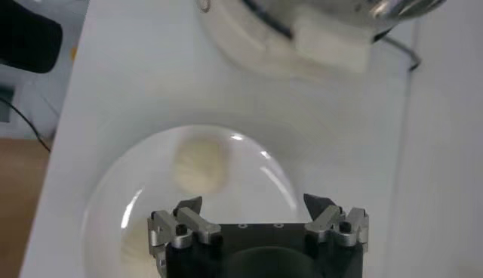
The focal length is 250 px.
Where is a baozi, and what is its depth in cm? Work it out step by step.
Position in the image: (200, 162)
Edges: (173, 164), (227, 167)
Apparent size = √((227 - 173)² + (167 - 164)²) = 54 px
Physical size ≈ 8.3 cm
Distance from the camera = focal length · physical size / apparent size = 250 · 8.3 / 54 = 38.4 cm
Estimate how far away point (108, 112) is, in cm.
35.3
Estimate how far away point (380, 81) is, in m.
0.493
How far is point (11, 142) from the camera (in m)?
0.931
